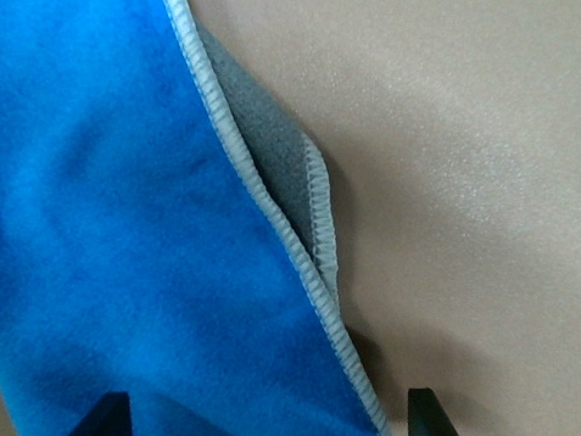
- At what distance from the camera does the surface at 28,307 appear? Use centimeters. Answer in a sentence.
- The surface at 28,307 appears at a camera distance of 16.0 cm.
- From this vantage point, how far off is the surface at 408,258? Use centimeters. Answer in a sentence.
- The surface at 408,258 appears at a camera distance of 14.9 cm.
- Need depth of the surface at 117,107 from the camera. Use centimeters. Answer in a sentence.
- Looking through the camera, the surface at 117,107 is about 14.8 cm away.
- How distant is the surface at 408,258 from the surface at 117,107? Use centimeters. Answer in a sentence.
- The surface at 408,258 lies at a distance from the surface at 117,107 of about 10.3 cm.
